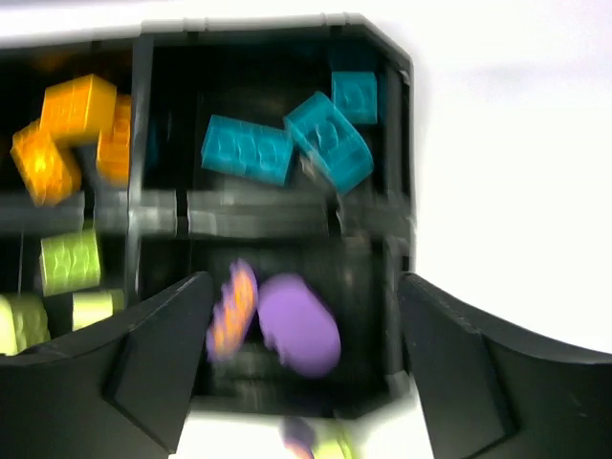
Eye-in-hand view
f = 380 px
vertically in the picture, does the rounded purple brick at (298,327) go down or up to reach the yellow-green brick at (69,255)? Answer: up
The rounded purple brick at (298,327) narrower than 0.083 m? Answer: Yes
is the yellow-green brick at (69,255) left or right of the rounded purple brick at (298,327) in this picture? Answer: left
